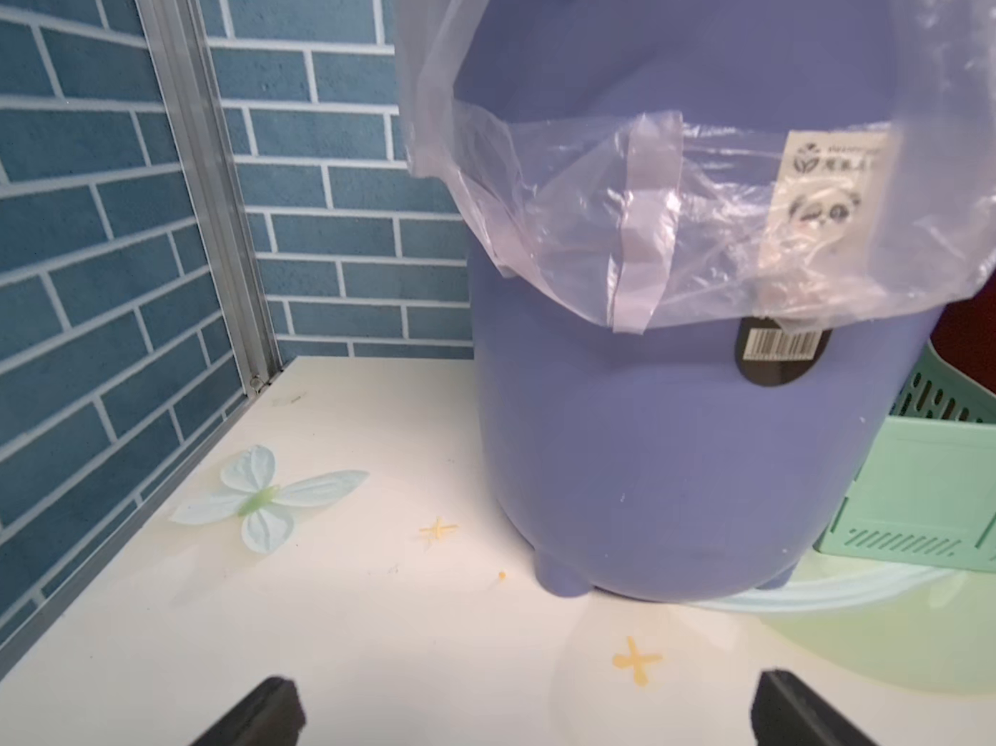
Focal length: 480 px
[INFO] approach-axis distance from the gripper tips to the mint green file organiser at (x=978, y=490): 12.3 cm.
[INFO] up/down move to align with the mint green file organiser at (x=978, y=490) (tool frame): 5.6 cm down.
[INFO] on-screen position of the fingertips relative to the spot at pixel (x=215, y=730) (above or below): Above.
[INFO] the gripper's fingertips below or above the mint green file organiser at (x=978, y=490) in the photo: Below.
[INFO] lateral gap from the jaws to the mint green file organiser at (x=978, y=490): 21.5 cm to the right.
